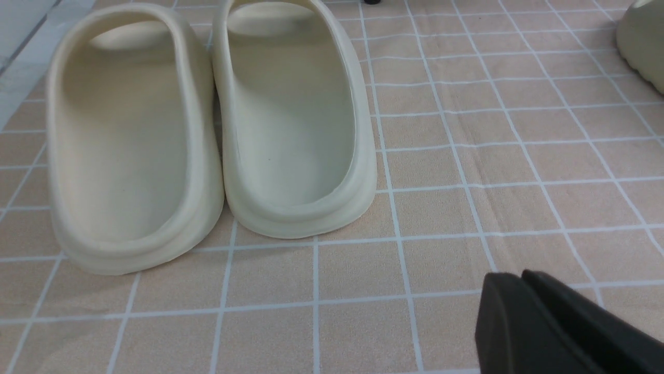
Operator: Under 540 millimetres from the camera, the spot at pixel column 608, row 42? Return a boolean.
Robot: True
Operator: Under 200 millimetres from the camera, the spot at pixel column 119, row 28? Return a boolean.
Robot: False
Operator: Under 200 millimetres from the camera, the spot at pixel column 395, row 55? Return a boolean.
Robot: False
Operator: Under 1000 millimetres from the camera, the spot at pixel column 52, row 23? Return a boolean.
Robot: True
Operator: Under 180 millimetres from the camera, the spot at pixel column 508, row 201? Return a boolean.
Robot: False
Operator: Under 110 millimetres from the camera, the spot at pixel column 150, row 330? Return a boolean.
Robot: False
